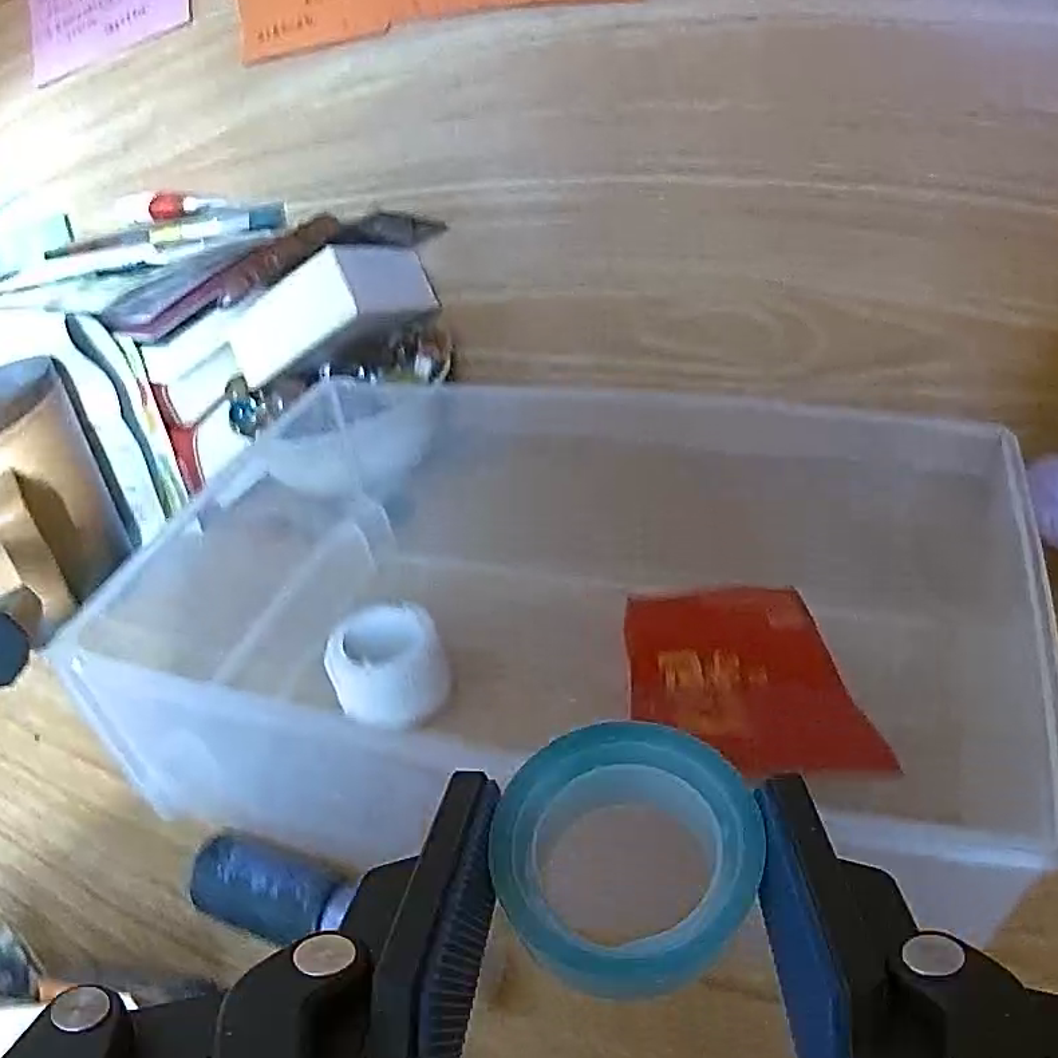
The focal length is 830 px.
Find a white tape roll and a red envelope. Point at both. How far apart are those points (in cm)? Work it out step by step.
White tape roll: at (389, 666), depth: about 24.6 cm
Red envelope: at (743, 679), depth: about 21.1 cm
Offset across the image: about 10.3 cm
Depth offset = 24.6 - 21.1 = 3.5 cm
Distance = sqrt(offset across the image^2 + depth offset^2) = sqrt(10.3^2 + 3.5^2) = 10.9 cm
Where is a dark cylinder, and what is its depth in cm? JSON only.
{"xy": [268, 887], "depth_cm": 19.3}
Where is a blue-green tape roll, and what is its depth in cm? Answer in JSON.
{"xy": [630, 860], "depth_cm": 17.8}
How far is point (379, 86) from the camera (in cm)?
31.8
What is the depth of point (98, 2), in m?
0.303
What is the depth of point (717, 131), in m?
0.296
